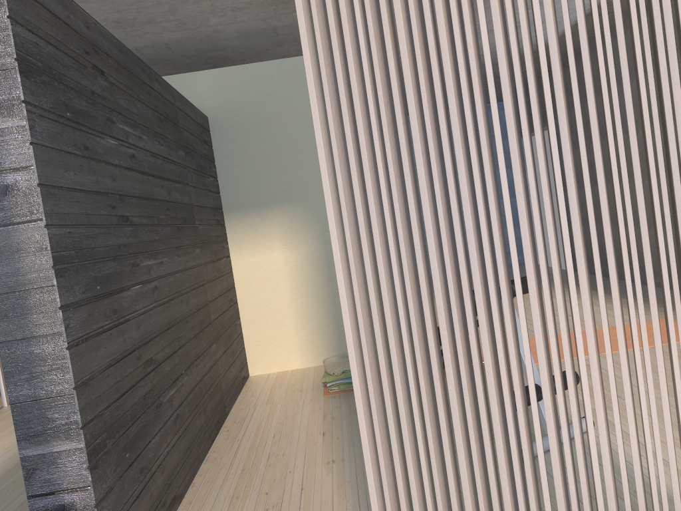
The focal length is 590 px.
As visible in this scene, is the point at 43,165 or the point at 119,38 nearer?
the point at 43,165

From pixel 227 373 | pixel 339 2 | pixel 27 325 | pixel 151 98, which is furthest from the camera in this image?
pixel 227 373

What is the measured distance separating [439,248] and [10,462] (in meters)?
3.43

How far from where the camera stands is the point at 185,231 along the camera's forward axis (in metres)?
3.47

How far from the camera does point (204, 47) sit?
4961 mm

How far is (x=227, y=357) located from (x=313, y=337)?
3.07 feet

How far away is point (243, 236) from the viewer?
15.8 feet

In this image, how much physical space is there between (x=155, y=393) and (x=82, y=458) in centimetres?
71

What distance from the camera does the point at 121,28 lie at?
427 centimetres

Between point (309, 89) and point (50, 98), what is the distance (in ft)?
3.70

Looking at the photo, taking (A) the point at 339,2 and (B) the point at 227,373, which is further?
(B) the point at 227,373

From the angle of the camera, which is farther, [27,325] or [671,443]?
[27,325]

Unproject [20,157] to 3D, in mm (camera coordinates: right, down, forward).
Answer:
(-965, -295, 1777)

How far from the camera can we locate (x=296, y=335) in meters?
4.87

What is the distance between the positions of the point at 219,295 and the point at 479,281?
3.09 meters

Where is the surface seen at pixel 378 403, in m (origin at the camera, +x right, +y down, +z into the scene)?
(0.09, 0.33, 1.33)

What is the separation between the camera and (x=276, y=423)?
3.57 meters

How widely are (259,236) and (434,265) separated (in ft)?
11.9

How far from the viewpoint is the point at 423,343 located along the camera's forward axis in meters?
1.33

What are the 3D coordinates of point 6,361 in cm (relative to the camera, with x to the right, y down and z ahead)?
(-102, 33, 181)

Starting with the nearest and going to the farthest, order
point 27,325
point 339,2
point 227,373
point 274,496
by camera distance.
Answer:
1. point 339,2
2. point 27,325
3. point 274,496
4. point 227,373

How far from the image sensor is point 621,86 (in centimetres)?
618

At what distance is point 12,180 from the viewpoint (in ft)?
5.84
